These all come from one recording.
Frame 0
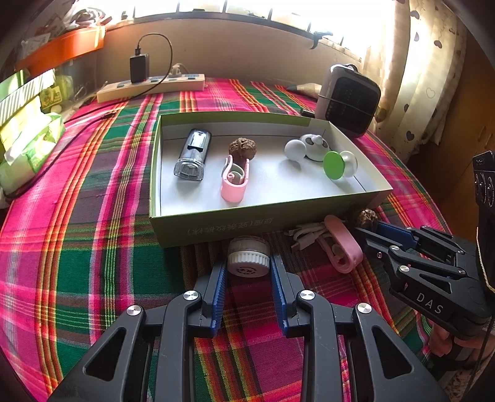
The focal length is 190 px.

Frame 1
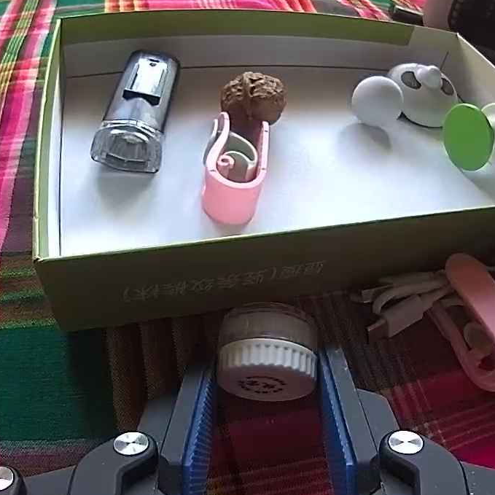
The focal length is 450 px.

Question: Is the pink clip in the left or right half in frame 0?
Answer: right

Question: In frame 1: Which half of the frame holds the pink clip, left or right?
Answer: right

